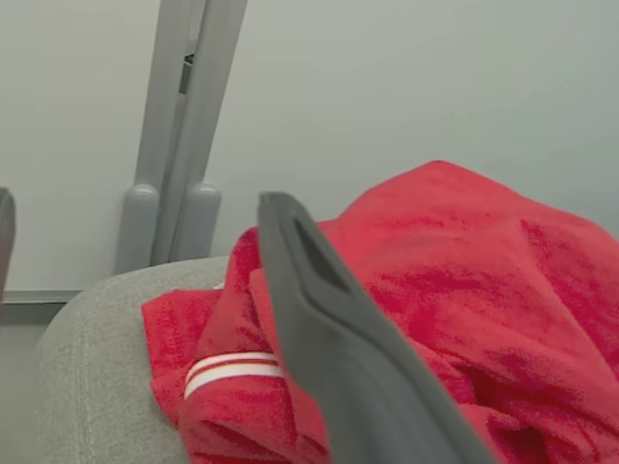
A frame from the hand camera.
How far away from the viewer does the seat at pixel (115,459) sit?
[A] 169 mm [B] 280 mm [C] 463 mm
Answer:
B
How much distance separates the camera from point (224,81)?
[A] 613 mm [B] 1320 mm [C] 132 mm [D] 284 mm
Answer:
A
Depth reading at point (30,183)?
[A] 4381 mm [B] 2257 mm [C] 1163 mm [D] 599 mm
Answer:
D
What is the depth value of point (607,95)?
[A] 1190 mm [B] 370 mm [C] 546 mm [D] 806 mm
Answer:
D
Determine whether point (16,308) or point (20,81) is closer to the camera.
[A] point (16,308) [B] point (20,81)
Answer:
B
Let me know the depth of point (430,48).
[A] 681 mm [B] 356 mm [C] 186 mm [D] 1304 mm
Answer:
A
